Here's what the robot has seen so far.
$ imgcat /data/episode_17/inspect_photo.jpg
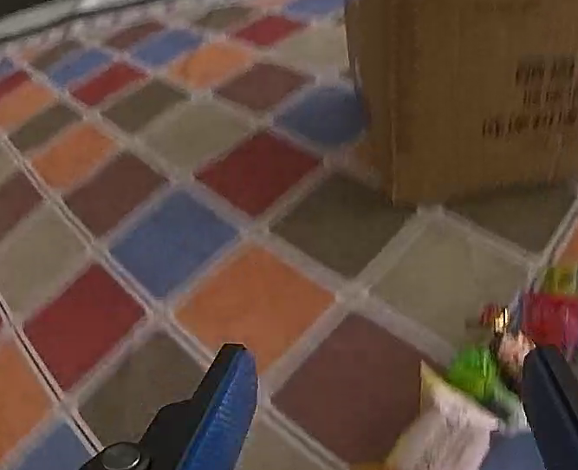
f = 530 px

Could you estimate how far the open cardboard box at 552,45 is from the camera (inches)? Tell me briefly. About 8.7 inches from the camera.
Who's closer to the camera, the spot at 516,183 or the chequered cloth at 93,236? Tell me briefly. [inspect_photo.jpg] That's the spot at 516,183.
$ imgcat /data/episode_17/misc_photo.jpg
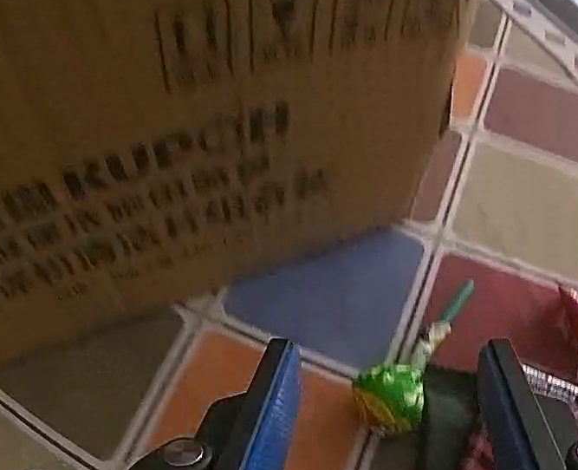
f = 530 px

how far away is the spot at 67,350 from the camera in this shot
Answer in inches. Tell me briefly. About 7.9 inches from the camera.
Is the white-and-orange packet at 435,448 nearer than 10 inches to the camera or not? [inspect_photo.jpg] yes
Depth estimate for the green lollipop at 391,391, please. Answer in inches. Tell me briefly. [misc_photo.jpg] It's about 6.5 inches away.
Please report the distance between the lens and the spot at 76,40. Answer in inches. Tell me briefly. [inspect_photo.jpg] Close to 22.9 inches.
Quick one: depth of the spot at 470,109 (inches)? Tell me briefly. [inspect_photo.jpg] It's roughly 9.9 inches from the lens.
